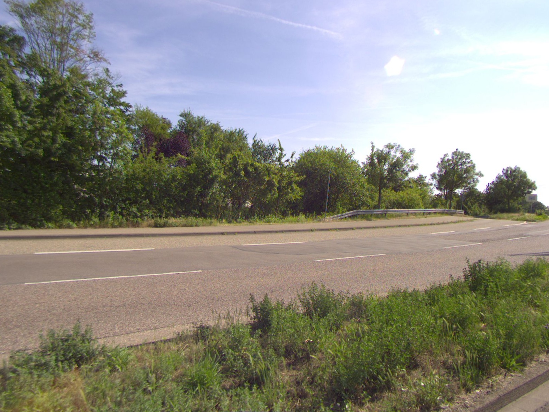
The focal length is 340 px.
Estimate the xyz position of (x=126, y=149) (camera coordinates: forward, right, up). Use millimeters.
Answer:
(15239, -6793, 2489)

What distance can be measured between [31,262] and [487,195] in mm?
78658

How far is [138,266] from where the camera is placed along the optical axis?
6910mm

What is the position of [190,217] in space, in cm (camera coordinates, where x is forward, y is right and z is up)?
(1764, -442, -59)

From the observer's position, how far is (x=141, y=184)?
663 inches

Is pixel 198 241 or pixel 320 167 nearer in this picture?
pixel 198 241

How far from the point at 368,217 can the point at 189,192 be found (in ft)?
48.0

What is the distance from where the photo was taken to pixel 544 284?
5491 millimetres

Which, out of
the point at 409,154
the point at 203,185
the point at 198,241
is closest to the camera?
the point at 198,241

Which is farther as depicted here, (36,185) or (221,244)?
(36,185)

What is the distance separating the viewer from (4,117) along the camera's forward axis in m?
12.1

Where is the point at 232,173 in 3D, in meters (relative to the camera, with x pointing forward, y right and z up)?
(20.14, -2.54, 1.88)

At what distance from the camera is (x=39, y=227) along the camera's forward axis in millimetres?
13311

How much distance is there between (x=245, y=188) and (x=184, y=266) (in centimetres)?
1613

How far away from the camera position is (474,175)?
145 ft

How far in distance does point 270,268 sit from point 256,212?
743 inches

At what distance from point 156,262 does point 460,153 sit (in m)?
45.6

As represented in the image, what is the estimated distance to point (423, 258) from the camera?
9047 mm

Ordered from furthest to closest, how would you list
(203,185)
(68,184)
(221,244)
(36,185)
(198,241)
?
(203,185) → (68,184) → (36,185) → (198,241) → (221,244)

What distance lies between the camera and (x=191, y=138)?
113ft

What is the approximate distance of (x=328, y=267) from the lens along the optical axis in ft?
24.2

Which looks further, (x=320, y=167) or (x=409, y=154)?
(x=320, y=167)

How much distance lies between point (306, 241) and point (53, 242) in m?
8.19
